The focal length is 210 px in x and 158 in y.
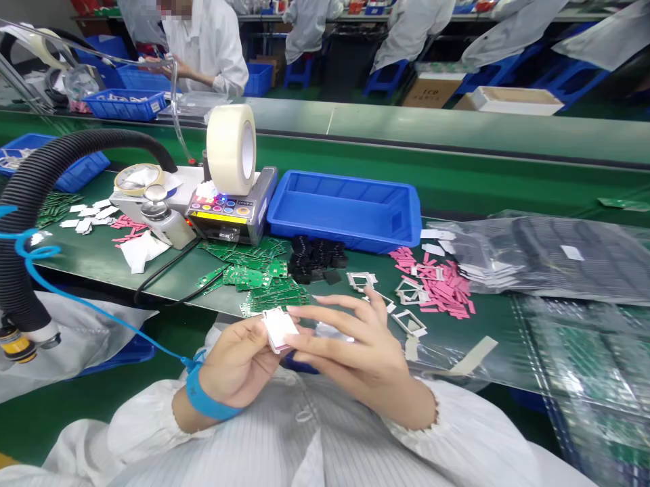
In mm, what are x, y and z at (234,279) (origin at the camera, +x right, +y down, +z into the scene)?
(-145, 81, 331)

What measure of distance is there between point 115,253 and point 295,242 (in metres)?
0.358

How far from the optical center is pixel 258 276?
0.342m

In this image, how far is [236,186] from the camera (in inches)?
9.08

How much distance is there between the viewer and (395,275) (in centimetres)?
44.7

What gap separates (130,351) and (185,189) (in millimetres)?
924

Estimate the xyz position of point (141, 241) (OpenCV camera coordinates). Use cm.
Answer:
(-33.9, -0.5, 31.8)

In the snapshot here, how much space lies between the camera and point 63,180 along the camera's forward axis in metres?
0.301

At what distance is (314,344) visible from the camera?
179 millimetres

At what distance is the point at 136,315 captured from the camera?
1.659 ft

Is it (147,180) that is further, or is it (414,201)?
(414,201)

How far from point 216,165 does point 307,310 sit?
0.214 m

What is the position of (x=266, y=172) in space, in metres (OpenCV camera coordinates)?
(-0.092, -0.160, 0.344)

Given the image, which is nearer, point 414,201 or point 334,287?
point 334,287

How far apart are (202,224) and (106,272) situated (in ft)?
0.768

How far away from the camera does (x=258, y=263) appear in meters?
0.357

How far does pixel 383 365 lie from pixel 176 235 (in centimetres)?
34.1

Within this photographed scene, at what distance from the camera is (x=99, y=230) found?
1.036 feet

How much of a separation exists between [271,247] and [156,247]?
222 mm

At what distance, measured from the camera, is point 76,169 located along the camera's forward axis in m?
0.322
